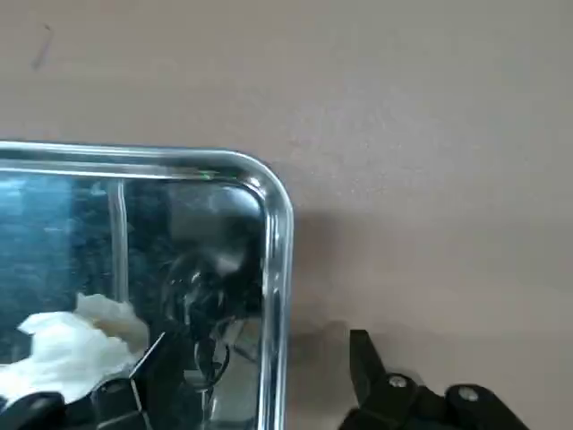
In the end effector frame, what up/down move lines me up with the metal tray at (175,232)? Round it. Say it as you would aloud.
Answer: Five centimetres up
how far sideways is the metal tray at (175,232) from the tool tip
Round it. Say it as you would aloud.
Answer: Four centimetres to the left
